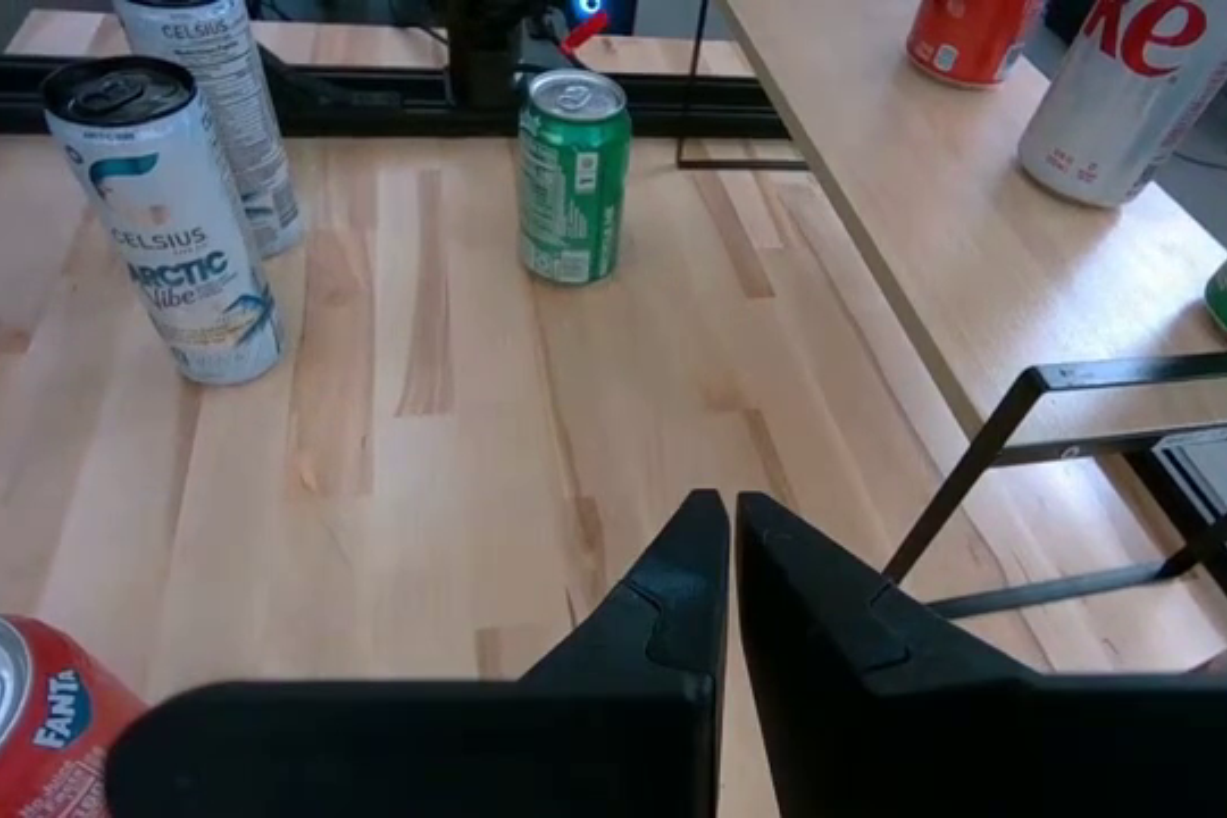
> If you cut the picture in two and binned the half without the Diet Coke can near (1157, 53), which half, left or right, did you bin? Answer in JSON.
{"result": "left"}
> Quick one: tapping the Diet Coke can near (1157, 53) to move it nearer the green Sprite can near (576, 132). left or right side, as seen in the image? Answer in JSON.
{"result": "right"}
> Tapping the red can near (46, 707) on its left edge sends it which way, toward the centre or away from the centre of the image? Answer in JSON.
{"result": "toward the centre"}
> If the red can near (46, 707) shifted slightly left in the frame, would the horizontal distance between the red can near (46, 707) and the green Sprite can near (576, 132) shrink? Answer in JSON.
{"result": "no"}
